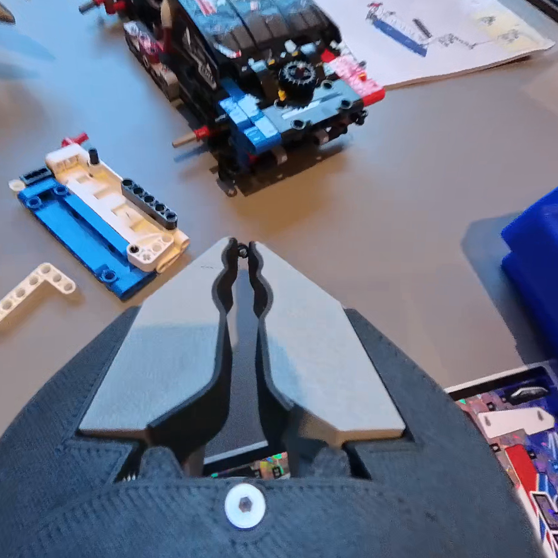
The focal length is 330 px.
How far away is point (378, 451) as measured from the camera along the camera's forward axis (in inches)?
2.51

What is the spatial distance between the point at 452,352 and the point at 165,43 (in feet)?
0.83

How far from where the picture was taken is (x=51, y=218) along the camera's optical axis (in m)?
0.17

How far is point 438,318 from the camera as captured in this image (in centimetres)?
19.6

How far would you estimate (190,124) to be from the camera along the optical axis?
0.740 feet

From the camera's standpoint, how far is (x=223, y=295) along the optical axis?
0.346ft

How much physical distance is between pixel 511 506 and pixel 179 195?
0.641 feet

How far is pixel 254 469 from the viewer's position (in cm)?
14.8

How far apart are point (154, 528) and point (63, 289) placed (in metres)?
0.15

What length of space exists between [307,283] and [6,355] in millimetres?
151

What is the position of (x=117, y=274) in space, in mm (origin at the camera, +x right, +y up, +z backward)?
(-83, 3, -162)

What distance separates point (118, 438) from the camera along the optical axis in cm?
6.1

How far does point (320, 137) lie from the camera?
211 mm

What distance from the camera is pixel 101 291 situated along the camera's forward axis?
16.9 cm

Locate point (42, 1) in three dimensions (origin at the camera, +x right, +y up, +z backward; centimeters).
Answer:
(-19.8, 23.2, -25.6)

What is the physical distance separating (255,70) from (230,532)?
7.66 inches

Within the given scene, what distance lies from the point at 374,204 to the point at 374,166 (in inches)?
1.28

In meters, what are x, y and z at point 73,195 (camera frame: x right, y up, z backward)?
(-0.119, 0.049, -0.180)
